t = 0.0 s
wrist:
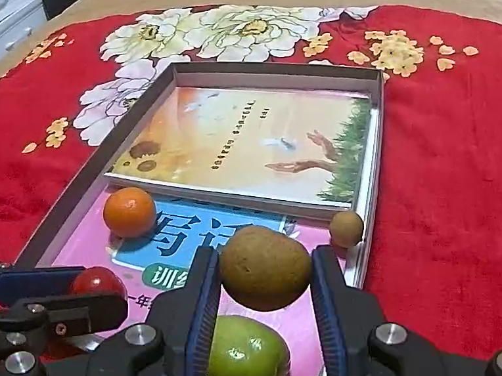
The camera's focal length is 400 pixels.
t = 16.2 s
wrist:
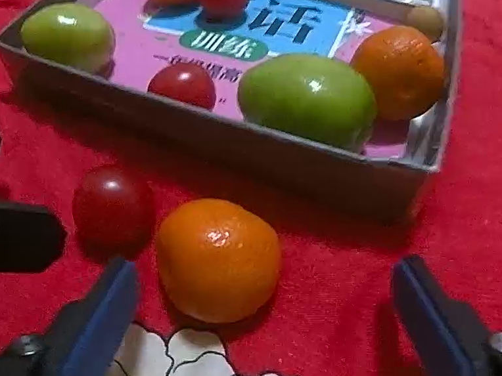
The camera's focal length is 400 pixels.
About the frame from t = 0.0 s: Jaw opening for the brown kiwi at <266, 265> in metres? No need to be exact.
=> 0.03
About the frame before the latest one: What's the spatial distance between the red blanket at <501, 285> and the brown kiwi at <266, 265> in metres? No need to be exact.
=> 0.18
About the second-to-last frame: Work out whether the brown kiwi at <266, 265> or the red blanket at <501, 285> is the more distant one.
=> red blanket
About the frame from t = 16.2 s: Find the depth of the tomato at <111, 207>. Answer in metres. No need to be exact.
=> 0.14
